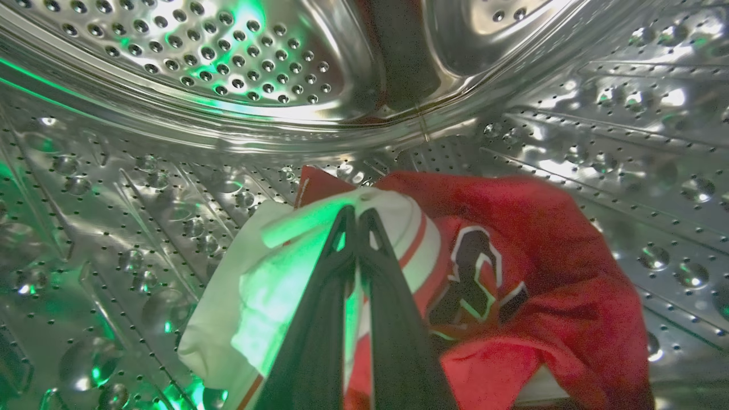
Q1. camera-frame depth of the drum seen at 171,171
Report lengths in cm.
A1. Estimated at 21.4 centimetres.

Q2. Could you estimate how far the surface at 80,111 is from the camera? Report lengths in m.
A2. Estimated at 0.192 metres.

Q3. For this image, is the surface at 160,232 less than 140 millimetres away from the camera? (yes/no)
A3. No

